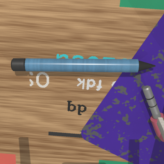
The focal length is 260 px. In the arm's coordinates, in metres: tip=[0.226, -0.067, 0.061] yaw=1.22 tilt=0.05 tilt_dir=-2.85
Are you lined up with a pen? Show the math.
Pen: pixel (79, 65)
Going straight down, the gripper lands at: (78, 70)
Gap right in the picture: about 0.001 m
Gap up in the picture: about 0.004 m
Picture right, in the arm's axes = (cos(yaw), sin(yaw)) = (cos(1.22), sin(1.22)) = (0.344, 0.939)
Picture up, in the arm's axes = (-sin(yaw), cos(yaw)) = (-0.939, 0.344)
Move = gap right * picture right + gap up * picture up = 0.001 * (0.344, 0.939) + 0.004 * (-0.939, 0.344) = (-0.003, 0.002) m
New position = tip + move = (0.226, -0.067) + (-0.003, 0.002) = (0.223, -0.065) m
Length of the move = sqrt((-0.003)^2 + 0.002^2) = 0.004 m
Lined up (within 0.02 m)? 0.004 < 0.02, so yes
